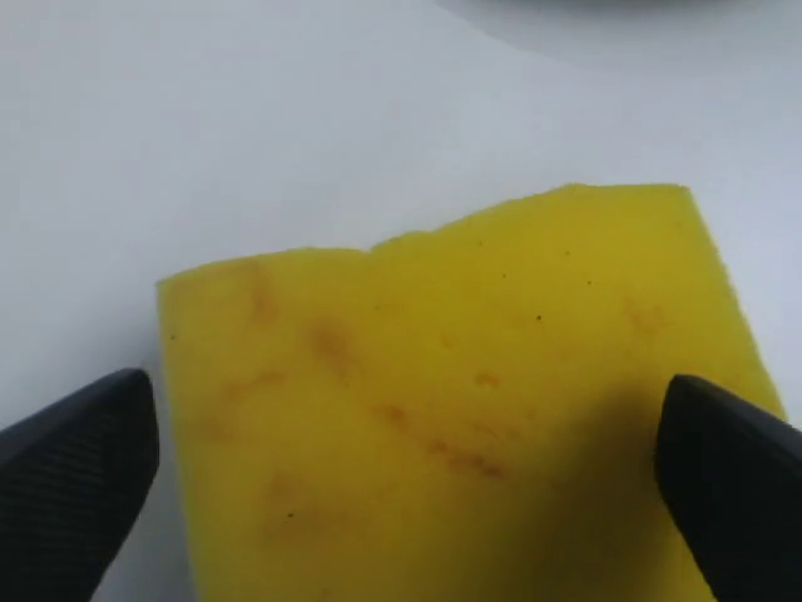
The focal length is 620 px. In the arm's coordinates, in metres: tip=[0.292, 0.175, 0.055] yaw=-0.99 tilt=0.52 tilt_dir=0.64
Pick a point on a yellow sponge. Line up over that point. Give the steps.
Yellow sponge: at (440, 375)
Where the gripper would land: (407, 446)
Gap right in the image ≈ 0.007 m
Gap up in the image ≈ 0.014 m
Image right, in the arm's axes = (cos(yaw), sin(yaw)) = (cos(-0.99), sin(-0.99)) = (0.549, -0.836)
Image up, in the arm's axes = (-sin(yaw), cos(yaw)) = (0.836, 0.549)
Move = gap right × image right + gap up × image up = 0.007 × (0.549, -0.836) + 0.014 × (0.836, 0.549) = (0.016, 0.002) m
New position = tip + move = (0.292, 0.175) + (0.016, 0.002) = (0.308, 0.177) m
Distance to move = √(0.016² + 0.002²) = 0.016 m
Lined up before moving (within 0.02 m)? 0.016 < 0.02, so yes
